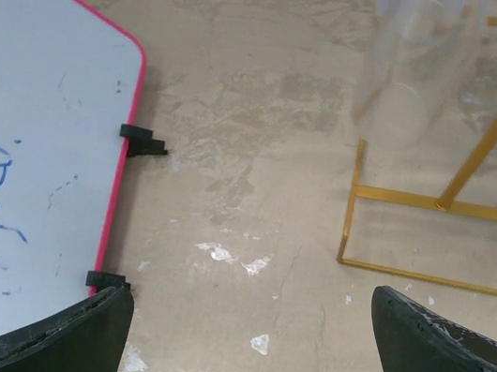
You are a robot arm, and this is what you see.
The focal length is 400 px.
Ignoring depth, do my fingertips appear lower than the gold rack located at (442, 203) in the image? yes
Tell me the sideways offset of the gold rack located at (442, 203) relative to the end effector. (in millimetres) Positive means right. +148
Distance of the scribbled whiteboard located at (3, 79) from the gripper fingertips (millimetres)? 316
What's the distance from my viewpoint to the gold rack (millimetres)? 328
